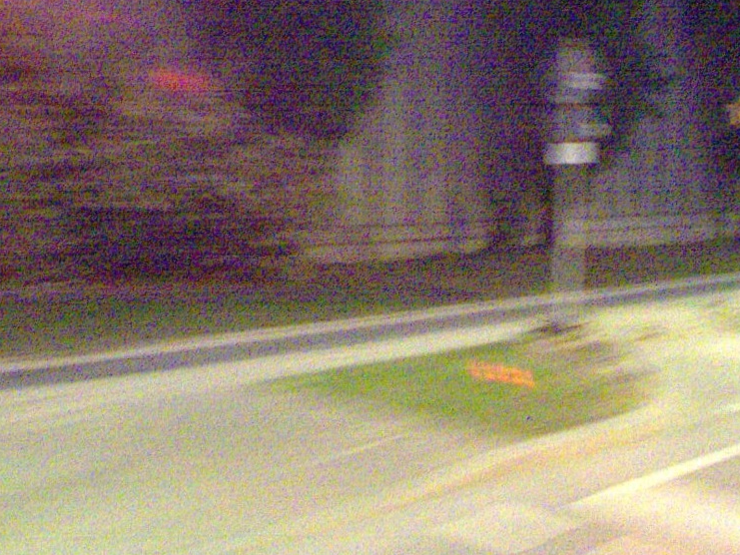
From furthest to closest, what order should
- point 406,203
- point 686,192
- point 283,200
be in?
point 686,192, point 406,203, point 283,200

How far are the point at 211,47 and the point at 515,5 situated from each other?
7508mm

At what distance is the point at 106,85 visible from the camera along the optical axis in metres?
13.2

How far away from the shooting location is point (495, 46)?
2205 cm

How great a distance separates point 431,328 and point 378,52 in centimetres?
655

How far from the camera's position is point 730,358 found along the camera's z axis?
32.4 feet

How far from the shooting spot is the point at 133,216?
1362 centimetres

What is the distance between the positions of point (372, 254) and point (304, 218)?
15.9 ft

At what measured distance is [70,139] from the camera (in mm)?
12852

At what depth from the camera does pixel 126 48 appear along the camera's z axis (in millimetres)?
12921

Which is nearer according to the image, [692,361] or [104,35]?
[692,361]

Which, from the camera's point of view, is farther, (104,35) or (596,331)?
(104,35)

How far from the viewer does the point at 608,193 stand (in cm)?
2544

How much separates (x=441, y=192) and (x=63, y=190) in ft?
32.6

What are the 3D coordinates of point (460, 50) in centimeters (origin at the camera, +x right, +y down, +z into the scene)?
(195, -473, 2128)

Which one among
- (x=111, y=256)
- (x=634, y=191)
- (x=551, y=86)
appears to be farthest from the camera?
(x=634, y=191)

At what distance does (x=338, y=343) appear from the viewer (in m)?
9.74

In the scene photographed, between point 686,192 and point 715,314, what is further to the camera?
point 686,192

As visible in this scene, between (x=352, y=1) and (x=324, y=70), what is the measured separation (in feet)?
4.01

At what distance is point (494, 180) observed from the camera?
876 inches

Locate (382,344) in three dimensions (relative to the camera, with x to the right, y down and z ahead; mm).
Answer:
(114, 618, 9793)

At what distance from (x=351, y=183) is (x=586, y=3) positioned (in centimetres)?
595

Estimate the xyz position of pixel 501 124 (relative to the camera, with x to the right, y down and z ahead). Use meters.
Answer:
(2.92, -3.32, 22.36)
